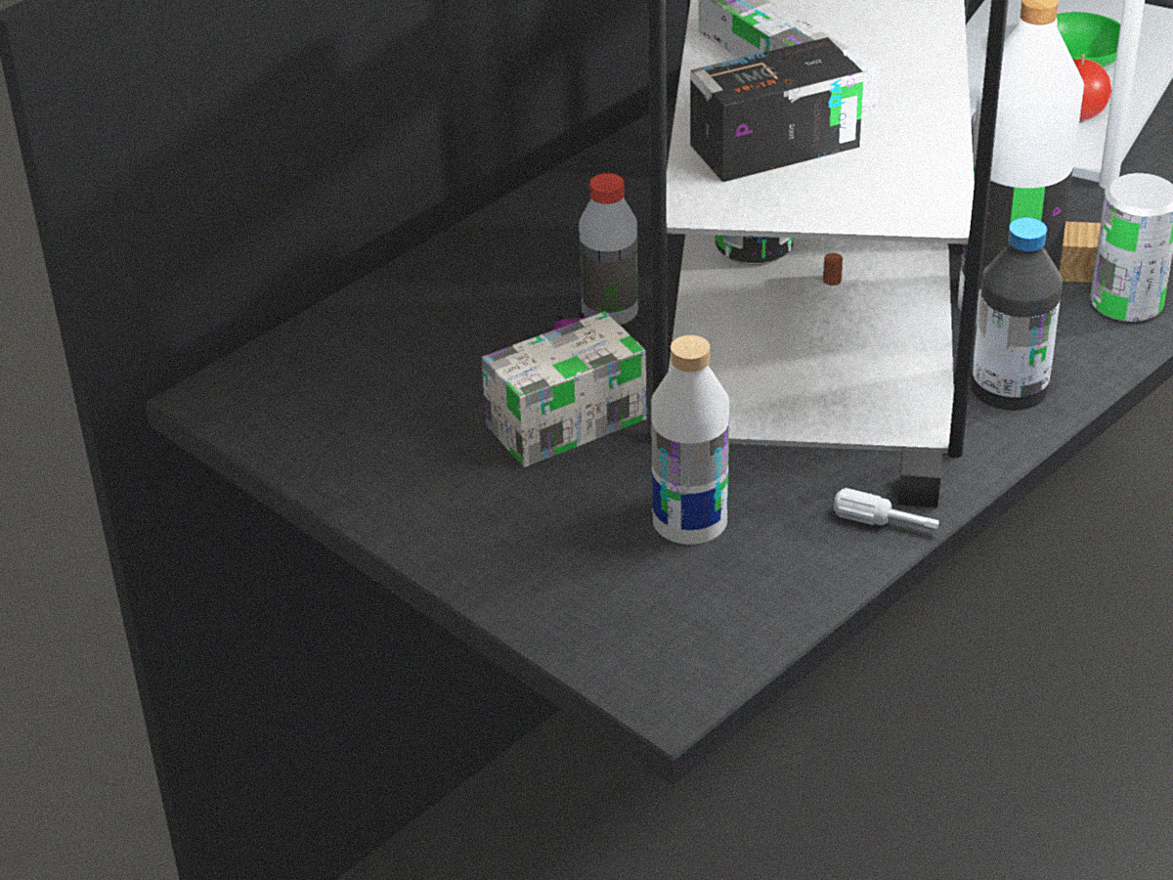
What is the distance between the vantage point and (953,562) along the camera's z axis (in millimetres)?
3093

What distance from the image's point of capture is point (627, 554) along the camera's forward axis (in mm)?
1813

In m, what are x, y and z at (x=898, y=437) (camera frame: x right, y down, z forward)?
(0.265, -0.002, 1.910)

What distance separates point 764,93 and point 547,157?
620mm

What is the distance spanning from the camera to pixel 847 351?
6.579 feet

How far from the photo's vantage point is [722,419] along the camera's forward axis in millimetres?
1756

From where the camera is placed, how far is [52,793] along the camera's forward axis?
110.61 inches

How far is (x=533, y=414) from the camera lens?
187.2cm

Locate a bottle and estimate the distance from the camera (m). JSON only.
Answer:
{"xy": [1017, 322], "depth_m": 1.884}

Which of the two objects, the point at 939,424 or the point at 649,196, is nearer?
the point at 939,424

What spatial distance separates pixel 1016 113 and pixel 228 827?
1.195 metres

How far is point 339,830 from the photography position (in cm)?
265.1

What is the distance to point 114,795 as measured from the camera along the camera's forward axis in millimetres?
2804

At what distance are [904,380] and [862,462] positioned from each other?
0.114 metres

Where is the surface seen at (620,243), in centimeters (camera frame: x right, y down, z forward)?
(3.0, -17.4, 200.0)

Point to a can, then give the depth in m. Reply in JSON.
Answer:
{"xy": [1134, 248], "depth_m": 1.983}

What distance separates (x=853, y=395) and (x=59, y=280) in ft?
2.303

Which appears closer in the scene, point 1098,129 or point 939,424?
point 939,424

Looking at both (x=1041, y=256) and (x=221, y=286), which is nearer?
(x=1041, y=256)
